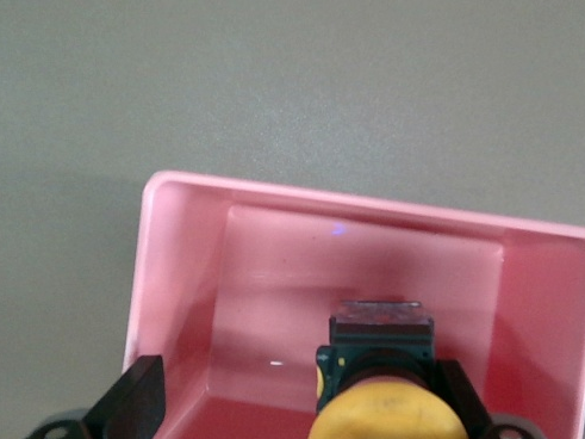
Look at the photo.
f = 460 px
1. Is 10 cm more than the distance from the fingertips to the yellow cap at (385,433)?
yes
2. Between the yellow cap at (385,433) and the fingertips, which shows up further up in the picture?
the fingertips
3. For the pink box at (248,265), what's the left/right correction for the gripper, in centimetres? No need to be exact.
3 to the left
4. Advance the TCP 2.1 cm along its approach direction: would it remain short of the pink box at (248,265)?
yes
